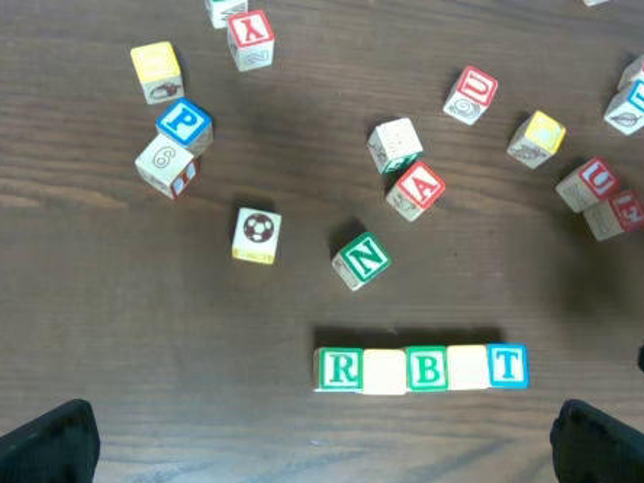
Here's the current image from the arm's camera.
In the image, the sideways direction toward the yellow-faced block at [383, 361] for the gripper is right.
Horizontally, the blue-bordered cube at [183, 122] falls on this side of the gripper in the photo: left
Gripper direction (vertical, image) to get away from the blue-bordered cube at [183, 122]: down.
The vertical direction in the picture that takes the yellow-faced block at [383, 361] to the blue-bordered cube at [183, 122] is up.
